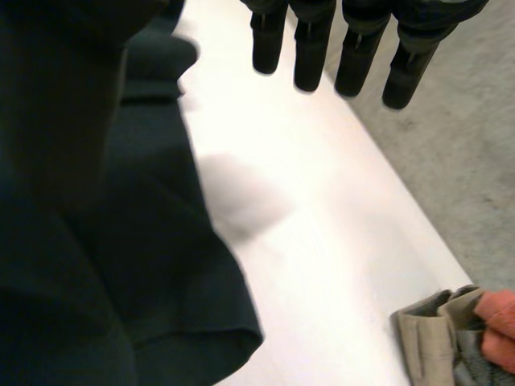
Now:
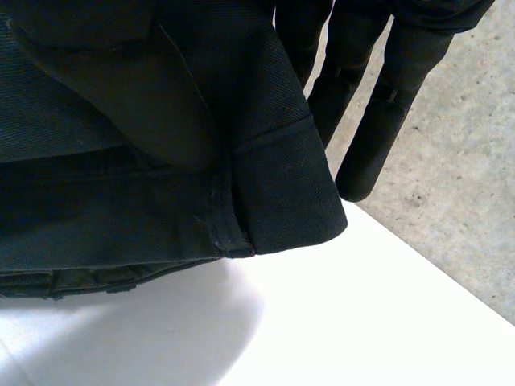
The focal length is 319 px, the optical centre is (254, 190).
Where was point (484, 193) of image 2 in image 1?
[463, 131]
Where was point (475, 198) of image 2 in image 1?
[454, 134]
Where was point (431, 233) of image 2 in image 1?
[409, 156]
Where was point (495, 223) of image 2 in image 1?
[461, 159]
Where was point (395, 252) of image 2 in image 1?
[369, 157]
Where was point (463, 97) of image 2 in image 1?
[479, 40]
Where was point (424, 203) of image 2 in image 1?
[412, 129]
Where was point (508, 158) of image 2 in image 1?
[493, 105]
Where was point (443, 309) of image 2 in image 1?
[384, 200]
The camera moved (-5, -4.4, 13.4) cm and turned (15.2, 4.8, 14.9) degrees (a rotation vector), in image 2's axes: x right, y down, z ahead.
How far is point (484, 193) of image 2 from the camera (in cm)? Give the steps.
Match in image 1: (463, 131)
Lens distortion: small
Corrected for the turn = (463, 131) rotated by (-15.2, -4.8, -14.9) degrees = (411, 172)
Disparity in x = 411 - 484 = -73 px
Pixels from centre = 411 - 254 = 157 px
Depth = (focal length × move right - pixels from centre × move ahead) / disparity = (319 × (-5) - 157 × 13.4) / (-73) = (-1595 - 2103.8) / (-73) = -3698.8 / (-73) = 50.7 cm
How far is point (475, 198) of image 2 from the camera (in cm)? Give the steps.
Match in image 1: (454, 134)
Lens distortion: small
Corrected for the turn = (454, 134) rotated by (-15.2, -4.8, -14.9) degrees = (405, 176)
Disparity in x = 405 - 475 = -70 px
Pixels from centre = 405 - 254 = 151 px
Depth = (focal length × move right - pixels from centre × move ahead) / disparity = (319 × (-5) - 151 × 13.4) / (-70) = (-1595 - 2023.4) / (-70) = -3618.4 / (-70) = 51.7 cm
